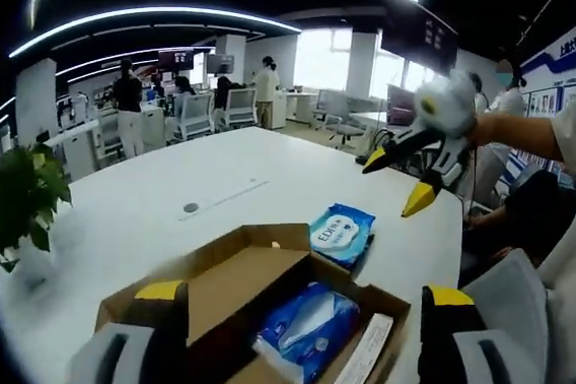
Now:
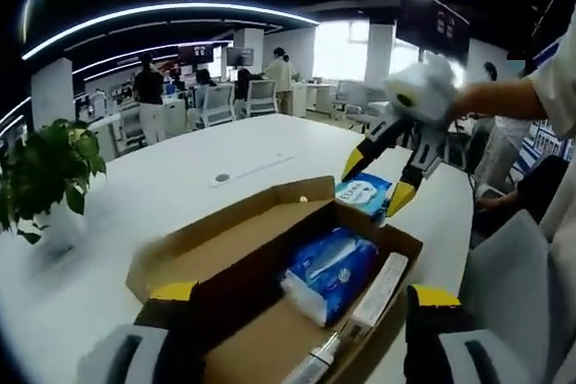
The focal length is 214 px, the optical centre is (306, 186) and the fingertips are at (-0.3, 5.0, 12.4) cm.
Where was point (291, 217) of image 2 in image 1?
[262, 277]
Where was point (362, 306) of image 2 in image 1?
[341, 380]
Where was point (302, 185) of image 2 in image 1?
[274, 229]
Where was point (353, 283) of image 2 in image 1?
[331, 350]
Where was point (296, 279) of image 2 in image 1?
[269, 347]
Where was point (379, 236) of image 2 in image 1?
[361, 294]
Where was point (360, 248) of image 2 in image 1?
[339, 311]
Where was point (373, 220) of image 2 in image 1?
[354, 267]
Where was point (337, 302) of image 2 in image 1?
[314, 369]
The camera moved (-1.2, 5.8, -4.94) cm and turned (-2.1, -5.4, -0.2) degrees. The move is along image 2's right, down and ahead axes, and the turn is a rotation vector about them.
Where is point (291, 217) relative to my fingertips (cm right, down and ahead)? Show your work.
Same point in image 1: (262, 277)
Lens distortion: too large to triangulate
Depth by eye ≈ 30.8 cm
Right of the camera = (x − centre x) × depth ÷ focal length = (291 − 306) × 30.8 ÷ 214 = -2.2 cm
Down from the camera = (y − centre y) × depth ÷ focal length = (217 − 186) × 30.8 ÷ 214 = 4.5 cm
From the fingertips = (right, down, depth) − fingertips = (-2.2, 4.5, 30.8) − (-0.3, 5.0, 12.4) = (-1.9, -0.5, 18.4) cm
Between the fingers? no
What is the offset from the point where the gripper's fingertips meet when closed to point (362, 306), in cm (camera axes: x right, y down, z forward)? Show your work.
Same point in image 1: (341, 380)
Lens distortion: too large to triangulate
Depth by eye ≈ 19.8 cm
Right of the camera ≈ 6.0 cm
Down from the camera ≈ 12.7 cm
From the fingertips = (right, down, depth) − fingertips = (6.0, 12.7, 19.8) − (-0.3, 5.0, 12.4) = (6.3, 7.7, 7.4) cm
Between the fingers? no
